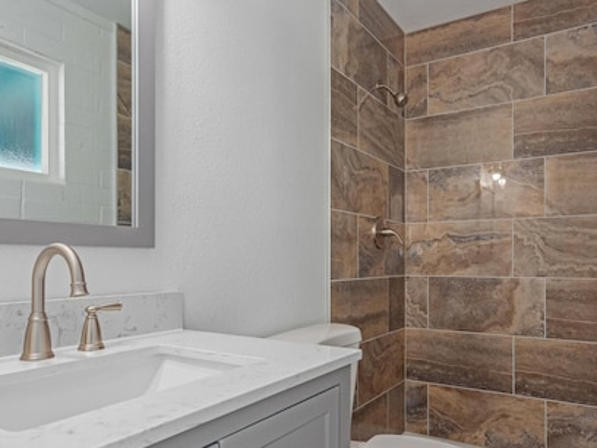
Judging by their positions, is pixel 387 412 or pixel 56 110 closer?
pixel 56 110

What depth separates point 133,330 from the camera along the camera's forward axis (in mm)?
1090

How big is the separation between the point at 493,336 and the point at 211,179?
1.62 meters

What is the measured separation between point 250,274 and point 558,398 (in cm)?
158

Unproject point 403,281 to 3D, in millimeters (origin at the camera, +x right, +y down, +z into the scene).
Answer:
(576, 319, 2456)

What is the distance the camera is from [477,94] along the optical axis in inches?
92.2

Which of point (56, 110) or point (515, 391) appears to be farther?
point (515, 391)

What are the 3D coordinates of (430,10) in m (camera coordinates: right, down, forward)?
(0.69, -1.09, 2.38)

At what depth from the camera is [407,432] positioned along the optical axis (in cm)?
235

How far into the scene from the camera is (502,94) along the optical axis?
2.26 metres

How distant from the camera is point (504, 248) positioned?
219cm

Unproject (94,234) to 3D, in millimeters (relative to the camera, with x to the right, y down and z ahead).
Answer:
(-455, 27, 1069)

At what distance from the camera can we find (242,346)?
981mm

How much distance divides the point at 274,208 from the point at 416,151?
1215 millimetres

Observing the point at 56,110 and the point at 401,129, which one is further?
the point at 401,129

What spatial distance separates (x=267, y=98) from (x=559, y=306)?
1602 millimetres

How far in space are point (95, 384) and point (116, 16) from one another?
848 mm

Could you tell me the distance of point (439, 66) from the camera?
2474 mm

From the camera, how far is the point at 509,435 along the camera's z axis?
6.86 feet

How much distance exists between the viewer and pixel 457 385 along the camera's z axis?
2.26m

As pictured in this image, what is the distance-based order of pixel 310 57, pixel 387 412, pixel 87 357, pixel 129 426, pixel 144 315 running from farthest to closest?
pixel 387 412 → pixel 310 57 → pixel 144 315 → pixel 87 357 → pixel 129 426

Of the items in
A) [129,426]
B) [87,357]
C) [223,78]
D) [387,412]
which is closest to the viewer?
[129,426]

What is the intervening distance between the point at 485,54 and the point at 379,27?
1.84 ft
